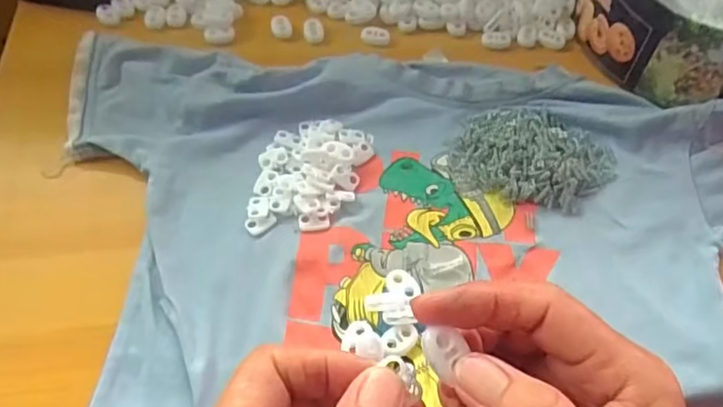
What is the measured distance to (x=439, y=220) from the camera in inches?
14.35

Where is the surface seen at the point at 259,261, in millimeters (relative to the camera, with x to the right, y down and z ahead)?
(-59, 33, 341)

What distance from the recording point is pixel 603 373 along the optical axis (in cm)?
19.6

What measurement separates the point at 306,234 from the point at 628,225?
0.20 meters

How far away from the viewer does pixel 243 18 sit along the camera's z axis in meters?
0.46

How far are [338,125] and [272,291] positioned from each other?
0.13 m

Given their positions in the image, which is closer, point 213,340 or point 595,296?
point 213,340

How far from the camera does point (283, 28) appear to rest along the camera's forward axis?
0.45 meters

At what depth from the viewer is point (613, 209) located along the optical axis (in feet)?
1.23

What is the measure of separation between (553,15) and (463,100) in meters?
0.13

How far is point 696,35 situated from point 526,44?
0.12m

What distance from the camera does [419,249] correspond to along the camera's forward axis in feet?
1.15

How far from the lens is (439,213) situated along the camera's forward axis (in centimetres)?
36.7

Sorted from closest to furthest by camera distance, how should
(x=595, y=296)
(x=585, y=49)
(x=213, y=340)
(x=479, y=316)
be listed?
(x=479, y=316) < (x=213, y=340) < (x=595, y=296) < (x=585, y=49)

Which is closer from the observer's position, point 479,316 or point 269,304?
point 479,316

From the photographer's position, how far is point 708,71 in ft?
1.29

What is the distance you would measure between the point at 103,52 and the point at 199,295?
209mm

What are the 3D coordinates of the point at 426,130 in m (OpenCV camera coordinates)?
(0.045, -0.050, 0.405)

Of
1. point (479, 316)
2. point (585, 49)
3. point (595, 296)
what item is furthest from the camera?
point (585, 49)

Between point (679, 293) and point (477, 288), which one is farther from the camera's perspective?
point (679, 293)

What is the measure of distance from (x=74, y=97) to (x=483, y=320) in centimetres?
32.5

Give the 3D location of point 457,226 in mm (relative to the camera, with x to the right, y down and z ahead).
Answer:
(59, 14, 363)

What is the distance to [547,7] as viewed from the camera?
47.4 centimetres
